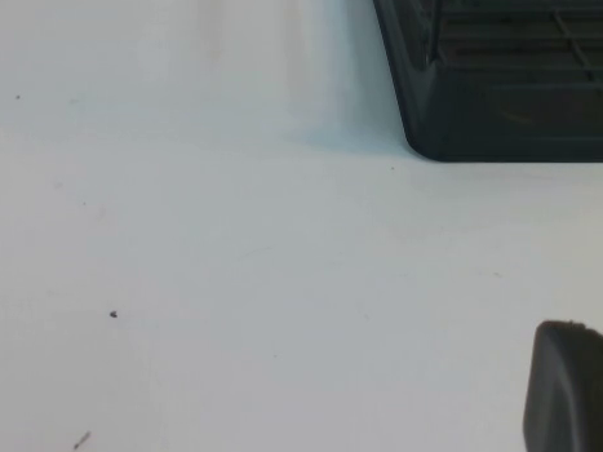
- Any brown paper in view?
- no
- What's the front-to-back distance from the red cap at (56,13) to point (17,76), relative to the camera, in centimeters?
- The camera can't see the red cap from here.
- Locate a white table with one point.
- (150,220)
